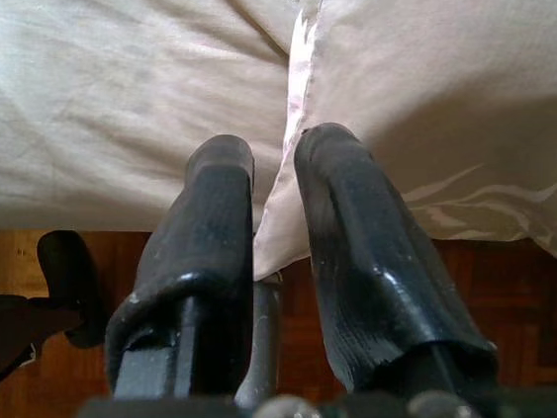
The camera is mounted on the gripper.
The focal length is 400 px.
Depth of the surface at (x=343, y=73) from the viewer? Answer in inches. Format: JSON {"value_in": 7}
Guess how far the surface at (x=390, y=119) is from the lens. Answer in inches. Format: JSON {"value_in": 7}
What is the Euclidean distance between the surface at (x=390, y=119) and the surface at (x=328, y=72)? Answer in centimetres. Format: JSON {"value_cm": 4}
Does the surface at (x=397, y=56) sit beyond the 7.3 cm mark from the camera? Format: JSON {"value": true}
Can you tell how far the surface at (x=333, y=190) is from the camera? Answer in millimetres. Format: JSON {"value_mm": 70}
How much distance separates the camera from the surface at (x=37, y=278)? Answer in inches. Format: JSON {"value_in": 27}
